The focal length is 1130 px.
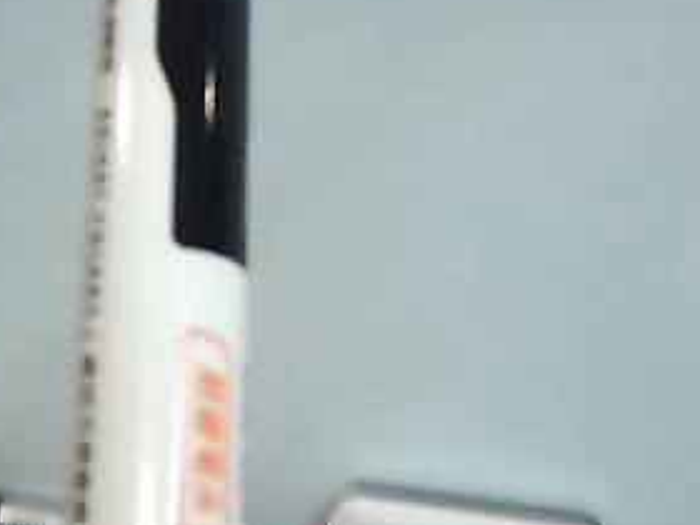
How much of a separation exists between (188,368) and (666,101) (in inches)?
14.25

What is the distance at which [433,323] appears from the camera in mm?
496

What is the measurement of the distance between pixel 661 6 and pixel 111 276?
1.154 feet

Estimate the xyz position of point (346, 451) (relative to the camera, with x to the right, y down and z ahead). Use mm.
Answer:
(-2, 91, 541)

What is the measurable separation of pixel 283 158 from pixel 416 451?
0.498 feet

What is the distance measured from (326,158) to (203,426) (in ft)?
1.265

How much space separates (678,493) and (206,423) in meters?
0.441

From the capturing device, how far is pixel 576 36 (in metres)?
0.426

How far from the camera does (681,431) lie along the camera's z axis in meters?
0.485

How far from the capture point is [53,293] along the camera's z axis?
1.811 ft

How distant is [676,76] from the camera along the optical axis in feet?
1.388

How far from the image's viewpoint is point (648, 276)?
0.459m

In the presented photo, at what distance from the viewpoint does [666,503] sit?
1.650ft

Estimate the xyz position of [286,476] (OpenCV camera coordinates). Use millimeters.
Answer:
(-32, 107, 560)

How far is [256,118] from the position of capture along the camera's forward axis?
1.567 ft

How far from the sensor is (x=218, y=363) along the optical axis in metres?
0.098

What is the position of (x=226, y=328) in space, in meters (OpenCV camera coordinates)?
(-0.011, 0.006, 0.100)

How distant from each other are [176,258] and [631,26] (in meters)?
0.350
